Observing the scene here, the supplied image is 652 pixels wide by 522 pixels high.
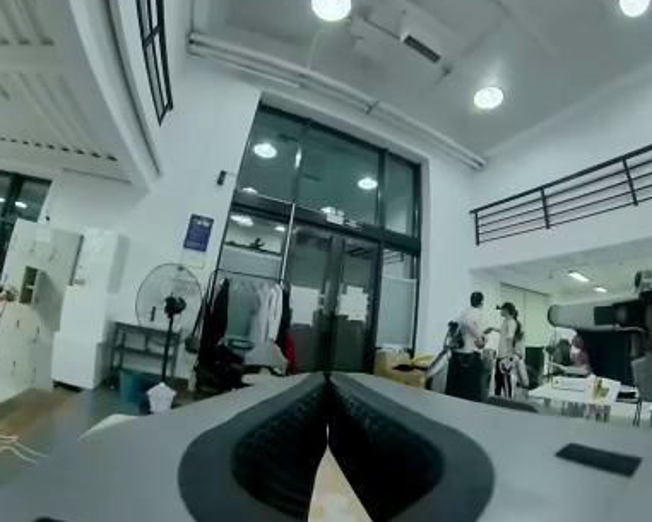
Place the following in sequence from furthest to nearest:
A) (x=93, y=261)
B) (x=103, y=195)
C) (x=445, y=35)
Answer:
1. (x=445, y=35)
2. (x=103, y=195)
3. (x=93, y=261)

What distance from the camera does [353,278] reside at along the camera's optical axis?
4349mm

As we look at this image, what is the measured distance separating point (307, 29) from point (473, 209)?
496.8cm

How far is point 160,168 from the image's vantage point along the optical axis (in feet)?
9.411

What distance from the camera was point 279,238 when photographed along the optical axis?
3.904m

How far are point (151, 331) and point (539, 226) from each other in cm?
618.8

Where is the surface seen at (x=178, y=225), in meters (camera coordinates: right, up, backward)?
(-1.884, 0.448, -3.030)

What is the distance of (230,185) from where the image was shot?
3.381 m

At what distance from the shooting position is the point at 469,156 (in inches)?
203.19

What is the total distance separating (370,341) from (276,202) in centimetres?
275.2

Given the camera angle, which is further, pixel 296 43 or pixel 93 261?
pixel 296 43

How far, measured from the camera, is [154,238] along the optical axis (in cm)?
287.9

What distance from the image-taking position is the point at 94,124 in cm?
156.8

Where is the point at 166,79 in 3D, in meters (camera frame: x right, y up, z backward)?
(-2.053, 2.319, -2.575)

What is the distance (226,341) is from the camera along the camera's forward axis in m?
3.363

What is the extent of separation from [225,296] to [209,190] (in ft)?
4.729

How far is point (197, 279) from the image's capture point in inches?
119.60

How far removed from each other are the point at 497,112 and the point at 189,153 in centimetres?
597.5

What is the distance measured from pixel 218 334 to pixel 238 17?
5240 mm

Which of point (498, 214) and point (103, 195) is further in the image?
point (498, 214)

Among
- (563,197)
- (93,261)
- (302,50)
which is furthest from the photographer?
(302,50)

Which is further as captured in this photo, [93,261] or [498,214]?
[498,214]

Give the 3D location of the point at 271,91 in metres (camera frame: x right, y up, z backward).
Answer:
(-0.932, 2.882, -3.853)
